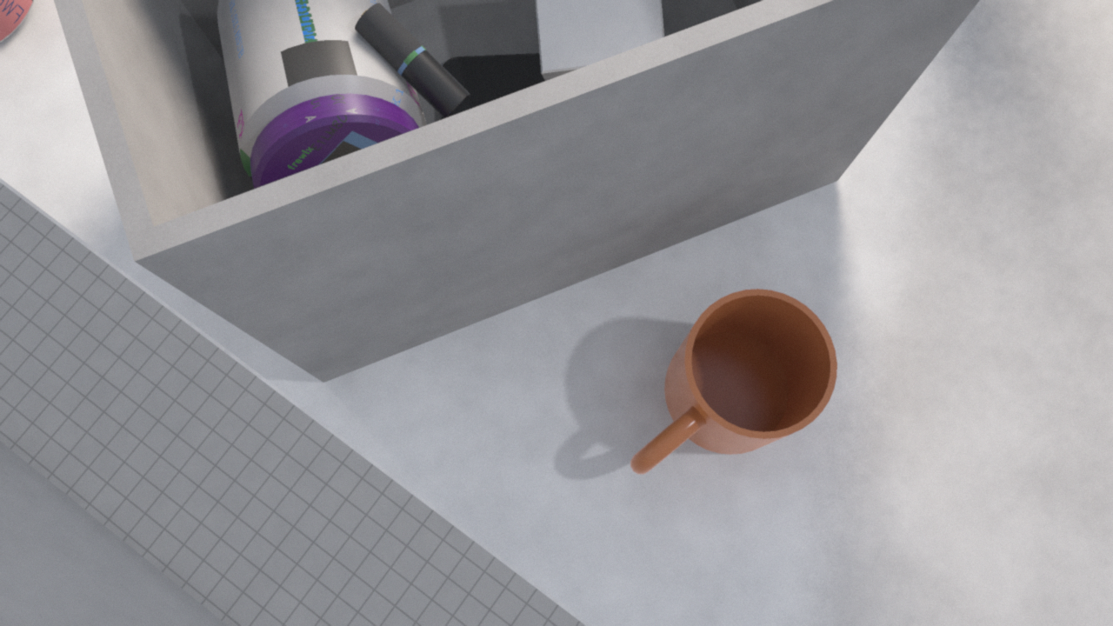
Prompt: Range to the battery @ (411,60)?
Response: 14.0 in.

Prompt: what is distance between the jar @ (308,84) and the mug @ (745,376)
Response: 10.3 in.

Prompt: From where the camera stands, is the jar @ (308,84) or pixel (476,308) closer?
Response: The jar @ (308,84).

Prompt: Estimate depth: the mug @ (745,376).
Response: 18.8 in.

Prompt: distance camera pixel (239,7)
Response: 14.7 in.

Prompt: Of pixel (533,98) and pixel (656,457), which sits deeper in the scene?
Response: Pixel (656,457).

